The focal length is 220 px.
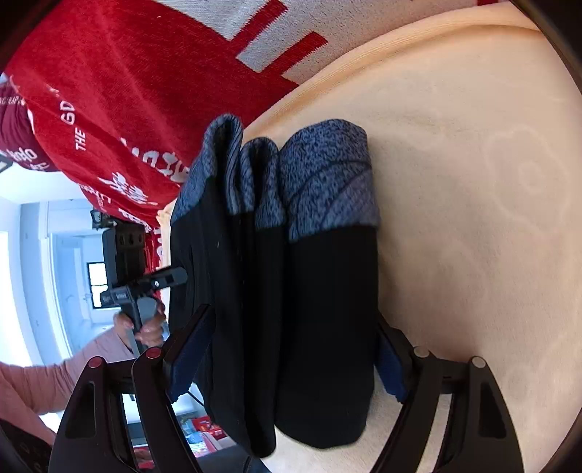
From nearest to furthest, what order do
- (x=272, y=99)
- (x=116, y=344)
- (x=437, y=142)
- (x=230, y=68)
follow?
1. (x=437, y=142)
2. (x=230, y=68)
3. (x=272, y=99)
4. (x=116, y=344)

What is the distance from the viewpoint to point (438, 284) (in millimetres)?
82

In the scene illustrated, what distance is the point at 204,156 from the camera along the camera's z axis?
0.106 meters

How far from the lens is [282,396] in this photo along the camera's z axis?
3.84 inches

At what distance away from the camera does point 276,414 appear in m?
0.098

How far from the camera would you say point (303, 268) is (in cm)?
9.8

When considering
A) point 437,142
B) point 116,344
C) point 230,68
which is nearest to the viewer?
point 437,142

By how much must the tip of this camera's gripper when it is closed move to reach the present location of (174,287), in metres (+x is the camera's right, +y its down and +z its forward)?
(-0.142, 0.014, 0.126)

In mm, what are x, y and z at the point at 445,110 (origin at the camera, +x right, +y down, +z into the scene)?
(79, -68, 75)

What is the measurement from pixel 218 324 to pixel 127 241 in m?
0.254

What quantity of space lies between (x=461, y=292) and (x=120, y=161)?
1.883ft

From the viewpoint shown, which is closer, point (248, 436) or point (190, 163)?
point (248, 436)

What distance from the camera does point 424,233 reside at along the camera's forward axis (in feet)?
0.293

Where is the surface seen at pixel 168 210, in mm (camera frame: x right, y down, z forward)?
(-385, -124, 651)

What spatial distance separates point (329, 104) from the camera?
138 millimetres

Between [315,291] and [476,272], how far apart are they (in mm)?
71

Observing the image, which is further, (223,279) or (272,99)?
(272,99)

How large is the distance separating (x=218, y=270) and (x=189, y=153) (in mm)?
225

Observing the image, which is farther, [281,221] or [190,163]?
[190,163]

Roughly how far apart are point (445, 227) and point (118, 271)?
344 mm

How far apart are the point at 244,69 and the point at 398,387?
0.690 feet

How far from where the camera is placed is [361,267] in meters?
0.090

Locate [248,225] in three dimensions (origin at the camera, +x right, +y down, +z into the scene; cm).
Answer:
(-1.8, -1.1, 10.8)

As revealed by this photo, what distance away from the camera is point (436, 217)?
84mm

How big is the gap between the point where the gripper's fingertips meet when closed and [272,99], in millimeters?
176

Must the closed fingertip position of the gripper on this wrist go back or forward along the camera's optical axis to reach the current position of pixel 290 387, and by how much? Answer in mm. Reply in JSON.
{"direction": "back", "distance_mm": 33}

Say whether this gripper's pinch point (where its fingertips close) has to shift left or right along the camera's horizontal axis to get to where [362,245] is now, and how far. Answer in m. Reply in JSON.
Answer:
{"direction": "right", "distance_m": 0.031}
